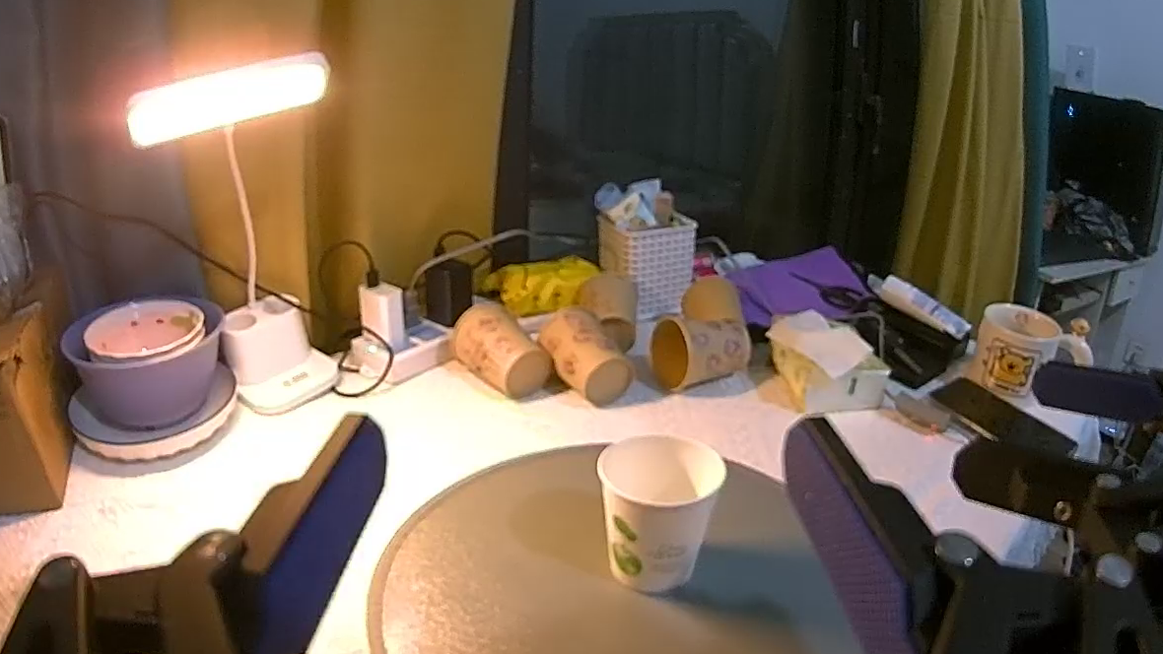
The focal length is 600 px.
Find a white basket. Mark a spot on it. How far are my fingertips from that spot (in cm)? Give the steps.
Where the fingertips would meet: pixel (578, 424), depth ≈ 13.1 cm
White basket: pixel (658, 255), depth ≈ 71.6 cm
Forward = object depth − fingertip depth = 71.6 − 13.1 = 58.5 cm
Right of the fingertips ≈ 9.5 cm
Down from the fingertips ≈ -4.9 cm
Total distance = √(forward² + right² + down²) = √(58.5² + 9.5² + (-4.9)²) = 59.5 cm
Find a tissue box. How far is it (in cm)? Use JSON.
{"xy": [828, 366], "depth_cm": 51.1}
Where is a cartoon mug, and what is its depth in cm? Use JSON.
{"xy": [1019, 339], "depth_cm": 48.2}
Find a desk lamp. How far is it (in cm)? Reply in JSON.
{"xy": [269, 353], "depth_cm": 52.5}
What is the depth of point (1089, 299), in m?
1.145
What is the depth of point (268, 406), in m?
0.491
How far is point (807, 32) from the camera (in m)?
1.203
